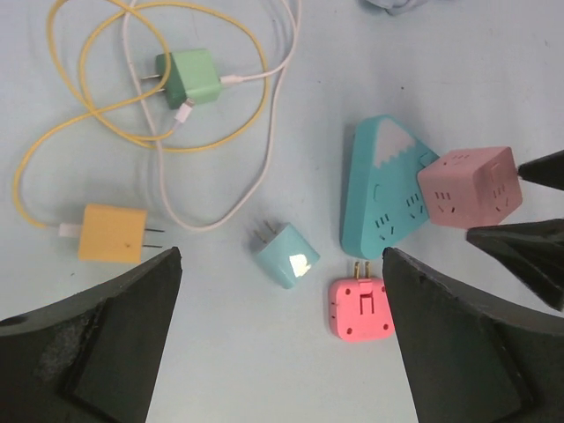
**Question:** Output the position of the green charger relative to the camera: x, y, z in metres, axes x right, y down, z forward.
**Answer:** (-0.075, -0.112, 0.285)

